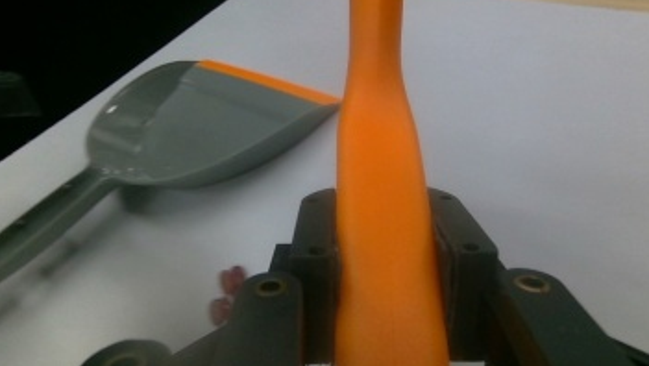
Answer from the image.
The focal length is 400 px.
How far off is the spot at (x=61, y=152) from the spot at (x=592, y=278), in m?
approximately 0.414 metres
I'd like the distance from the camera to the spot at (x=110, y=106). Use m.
approximately 0.338 metres
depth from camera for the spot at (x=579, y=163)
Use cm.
approximately 21.3 centimetres
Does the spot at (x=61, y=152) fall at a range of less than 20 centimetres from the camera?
no
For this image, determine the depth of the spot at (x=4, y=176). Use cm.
approximately 37.1 centimetres
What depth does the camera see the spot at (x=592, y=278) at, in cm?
approximately 17.4 centimetres
